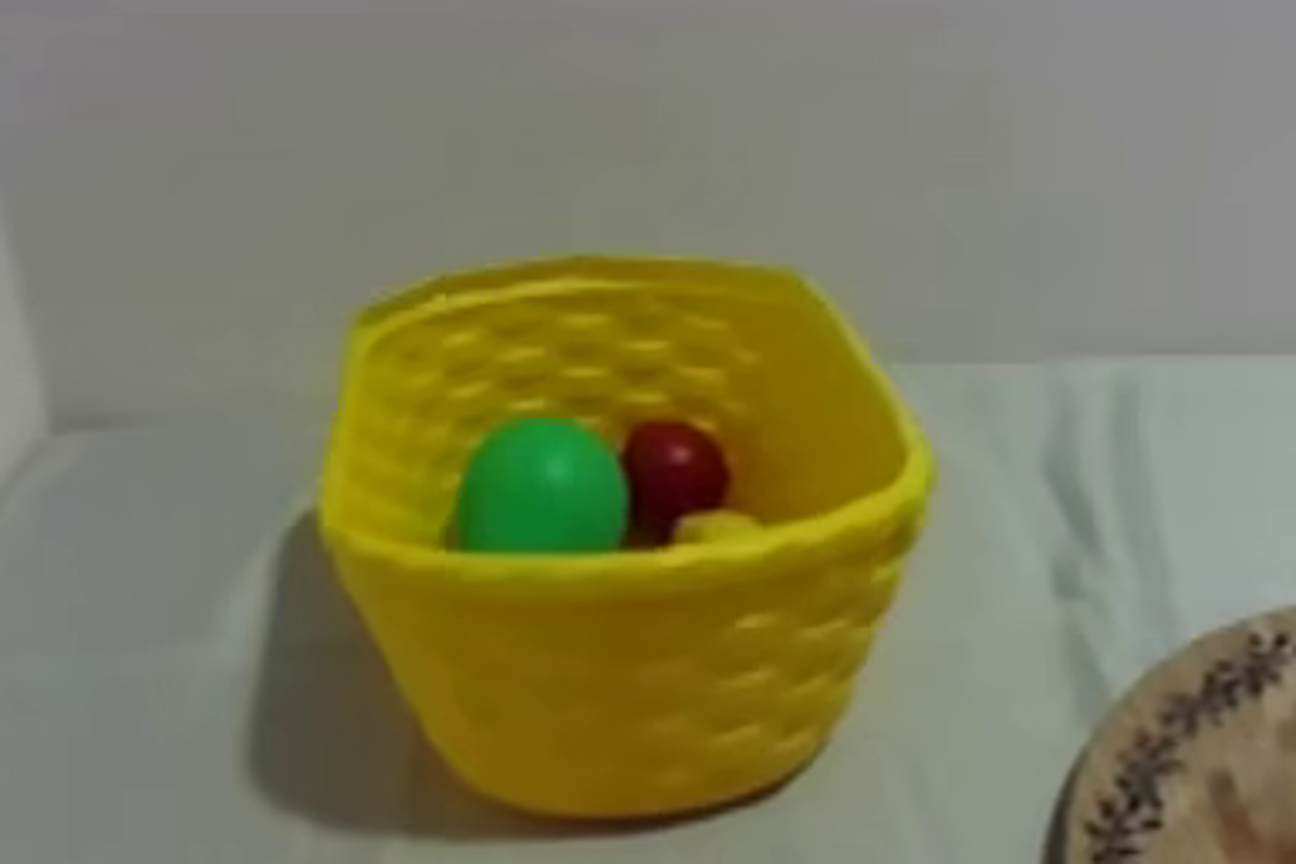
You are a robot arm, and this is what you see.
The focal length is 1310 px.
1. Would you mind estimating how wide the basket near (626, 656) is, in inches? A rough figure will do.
The basket near (626, 656): about 7 inches.
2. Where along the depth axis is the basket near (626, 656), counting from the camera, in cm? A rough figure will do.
The basket near (626, 656) sits about 39 centimeters away.
